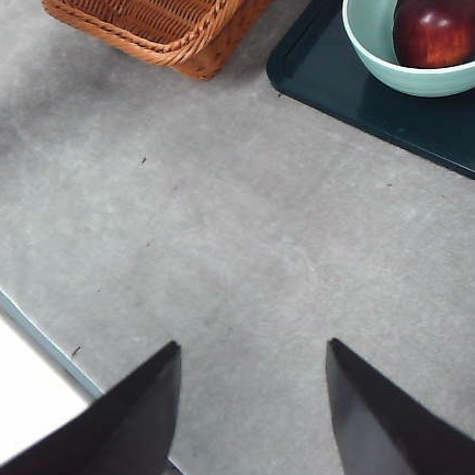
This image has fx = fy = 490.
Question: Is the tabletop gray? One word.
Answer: Yes

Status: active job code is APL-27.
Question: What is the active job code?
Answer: The active job code is APL-27.

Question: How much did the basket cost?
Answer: I can't tell the basket's price from a photo.

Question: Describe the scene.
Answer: A mostly empty gray surface has a brown woven basket at the top left and a dark tray at the top right. A pale green bowl holding a dark red, round fruit sits on the tray. Two dark gripper fingers reach in from the bottom edge.

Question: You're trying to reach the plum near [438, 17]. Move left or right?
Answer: Right.

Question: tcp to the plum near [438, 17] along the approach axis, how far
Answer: 22.5 cm.

